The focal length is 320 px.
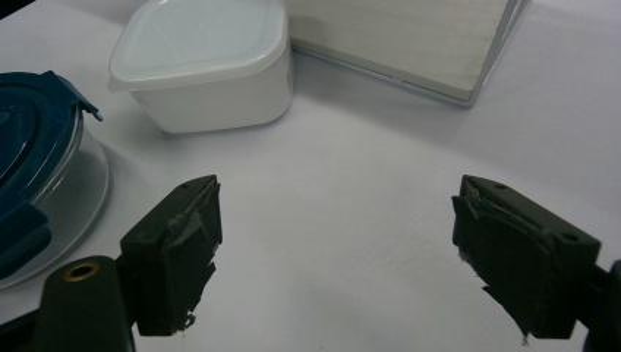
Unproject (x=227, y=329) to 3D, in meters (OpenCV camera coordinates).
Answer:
(-0.046, 0.085, 0.176)

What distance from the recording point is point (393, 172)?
21.7 cm

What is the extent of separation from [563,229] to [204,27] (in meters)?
0.240

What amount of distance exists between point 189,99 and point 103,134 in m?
0.111

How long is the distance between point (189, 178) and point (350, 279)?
0.453 ft

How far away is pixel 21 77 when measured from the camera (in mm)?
215

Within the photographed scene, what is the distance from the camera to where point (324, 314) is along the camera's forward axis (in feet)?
0.572

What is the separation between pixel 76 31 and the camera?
37.9 cm

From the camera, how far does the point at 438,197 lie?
0.666 feet

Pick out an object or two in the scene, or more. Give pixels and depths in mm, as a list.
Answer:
- pale wooden floor (410, 35): 270 mm
- dark blue lid (30, 163): 168 mm
- white square lidded container (205, 60): 207 mm

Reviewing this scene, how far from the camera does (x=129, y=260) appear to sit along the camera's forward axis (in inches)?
2.56

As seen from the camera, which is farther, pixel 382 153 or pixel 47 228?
pixel 382 153

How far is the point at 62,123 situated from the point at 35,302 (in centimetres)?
11.6

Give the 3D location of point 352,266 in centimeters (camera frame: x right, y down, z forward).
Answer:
(2.5, 5.3, 18.7)

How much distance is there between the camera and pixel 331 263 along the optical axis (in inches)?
7.45

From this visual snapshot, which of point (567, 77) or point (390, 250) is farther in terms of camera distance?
point (567, 77)

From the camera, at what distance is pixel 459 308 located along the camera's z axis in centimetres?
16.7

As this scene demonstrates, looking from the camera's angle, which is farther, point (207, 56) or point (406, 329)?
point (207, 56)
